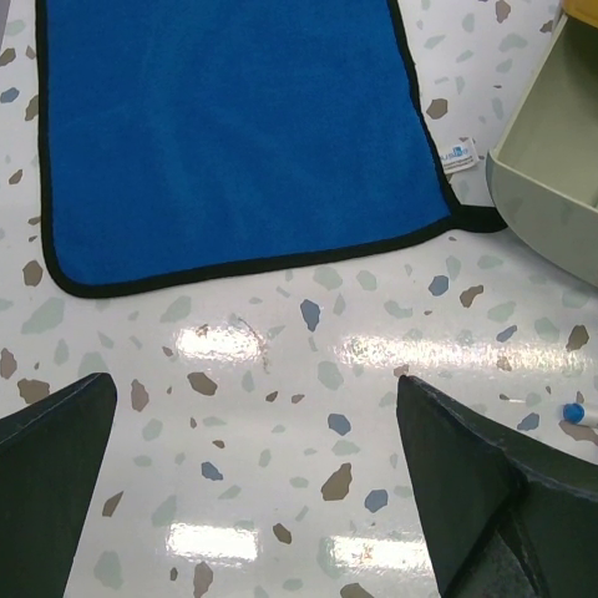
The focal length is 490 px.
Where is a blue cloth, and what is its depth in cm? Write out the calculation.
Pixel: (237, 138)
Endpoints: (45, 147), (432, 147)
Size in the image = 432 - 45 = 387 px
Physical size: about 28.4 cm
Distance from the camera = focal length * physical size / size in the image = 490 * 28.4 / 387 = 36.0 cm
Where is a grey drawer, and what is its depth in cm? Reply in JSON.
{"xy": [572, 163], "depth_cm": 31.3}
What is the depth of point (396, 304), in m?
0.33
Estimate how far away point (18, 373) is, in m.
0.33
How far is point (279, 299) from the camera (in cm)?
33.1
